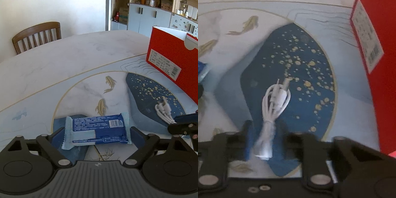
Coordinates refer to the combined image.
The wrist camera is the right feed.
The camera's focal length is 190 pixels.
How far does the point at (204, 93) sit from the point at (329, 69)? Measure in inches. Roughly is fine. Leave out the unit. 5
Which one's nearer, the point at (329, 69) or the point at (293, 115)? point at (293, 115)
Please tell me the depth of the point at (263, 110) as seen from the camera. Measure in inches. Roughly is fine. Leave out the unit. 7
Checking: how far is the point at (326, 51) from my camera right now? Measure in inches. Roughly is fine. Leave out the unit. 9
